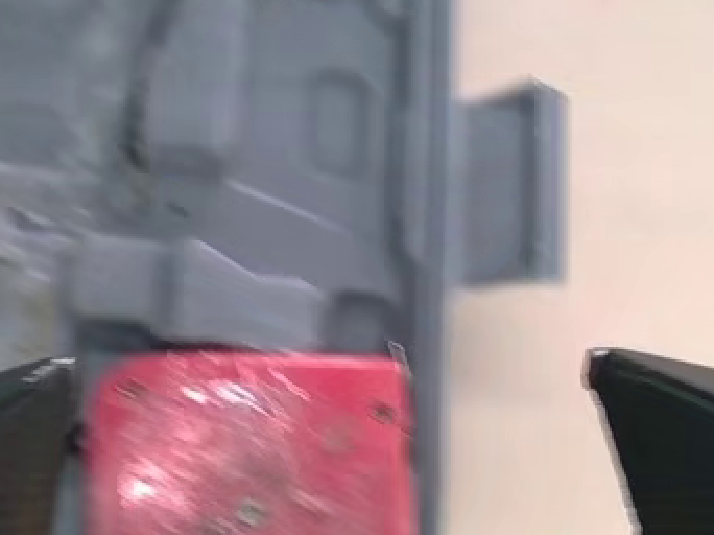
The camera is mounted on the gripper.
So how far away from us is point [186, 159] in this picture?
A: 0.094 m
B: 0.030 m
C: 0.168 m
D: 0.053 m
C: 0.168 m
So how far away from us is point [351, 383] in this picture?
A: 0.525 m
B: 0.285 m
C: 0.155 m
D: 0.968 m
C: 0.155 m
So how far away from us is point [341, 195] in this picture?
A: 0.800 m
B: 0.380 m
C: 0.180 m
C: 0.180 m
